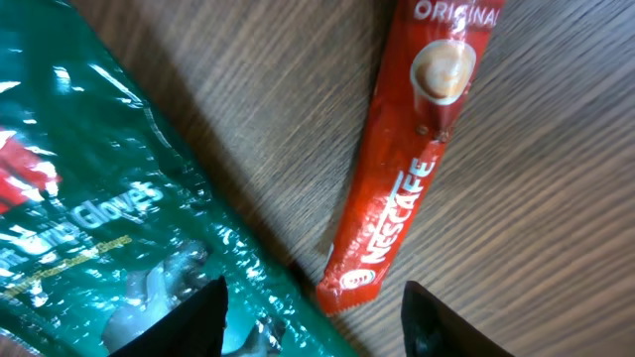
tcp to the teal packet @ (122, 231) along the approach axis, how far approximately 2.3 centimetres
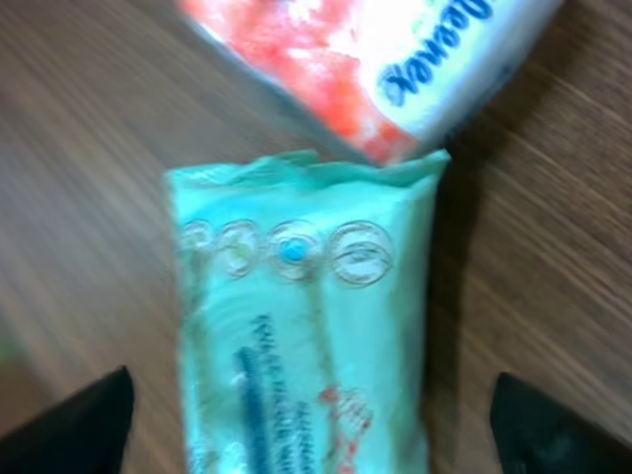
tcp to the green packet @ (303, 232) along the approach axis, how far approximately 2.2 centimetres
